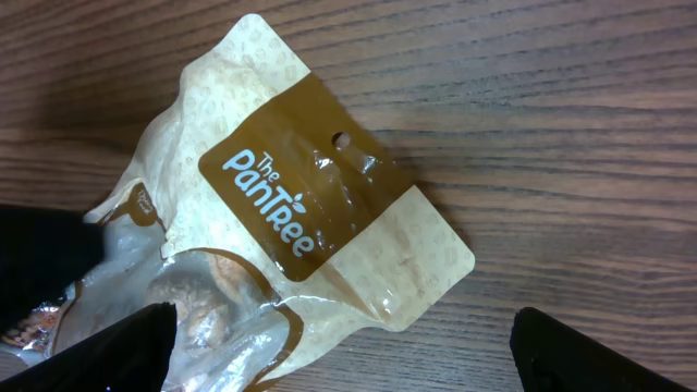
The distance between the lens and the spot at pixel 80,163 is 7.7 inches.
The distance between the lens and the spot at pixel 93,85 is 7.4 inches.
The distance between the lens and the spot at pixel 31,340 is 7.7 inches.
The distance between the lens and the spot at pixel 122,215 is 7.2 inches.
